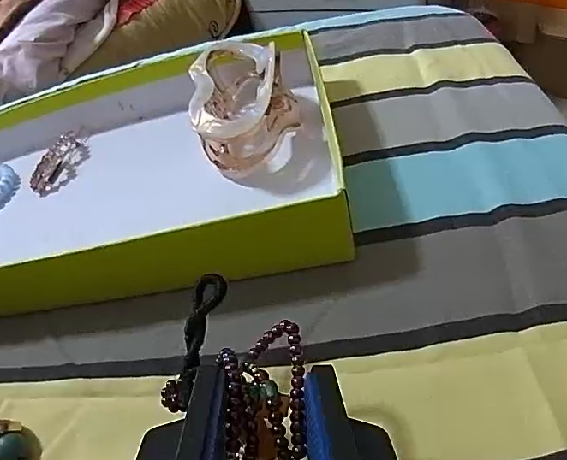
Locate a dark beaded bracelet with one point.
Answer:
(264,411)

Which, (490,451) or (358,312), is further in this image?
(358,312)

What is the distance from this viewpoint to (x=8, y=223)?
262 mm

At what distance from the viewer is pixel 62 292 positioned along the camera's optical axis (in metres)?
0.20

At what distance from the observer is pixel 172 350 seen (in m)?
0.18

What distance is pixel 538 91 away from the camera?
0.26 m

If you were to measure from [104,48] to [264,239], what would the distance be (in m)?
0.77

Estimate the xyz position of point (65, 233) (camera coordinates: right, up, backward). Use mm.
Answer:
(-107, -1, -245)

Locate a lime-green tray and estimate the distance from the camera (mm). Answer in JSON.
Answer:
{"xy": [92, 275], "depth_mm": 195}

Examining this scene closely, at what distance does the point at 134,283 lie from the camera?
0.654ft

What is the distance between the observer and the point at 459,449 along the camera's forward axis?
137 mm

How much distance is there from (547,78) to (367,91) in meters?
0.98

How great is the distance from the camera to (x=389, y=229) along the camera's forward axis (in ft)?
0.68

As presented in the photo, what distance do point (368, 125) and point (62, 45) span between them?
2.256 ft

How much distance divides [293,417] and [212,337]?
0.236 feet

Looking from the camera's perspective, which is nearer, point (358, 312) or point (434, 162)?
point (358, 312)

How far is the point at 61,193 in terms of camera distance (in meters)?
0.27

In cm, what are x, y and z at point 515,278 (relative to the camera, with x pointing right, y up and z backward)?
(8.3, -1.7, -17.6)

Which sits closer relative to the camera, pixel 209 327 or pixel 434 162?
pixel 209 327
